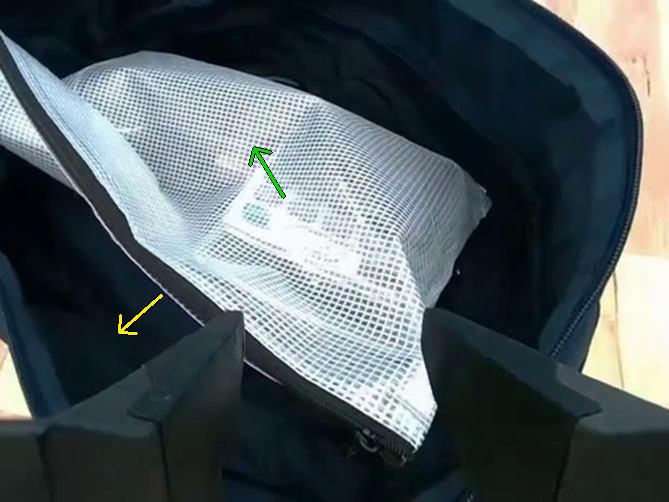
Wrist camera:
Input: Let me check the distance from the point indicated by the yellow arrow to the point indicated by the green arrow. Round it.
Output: About 16cm
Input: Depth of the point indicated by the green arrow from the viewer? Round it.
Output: About 27cm
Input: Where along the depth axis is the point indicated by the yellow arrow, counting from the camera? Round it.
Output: About 30cm
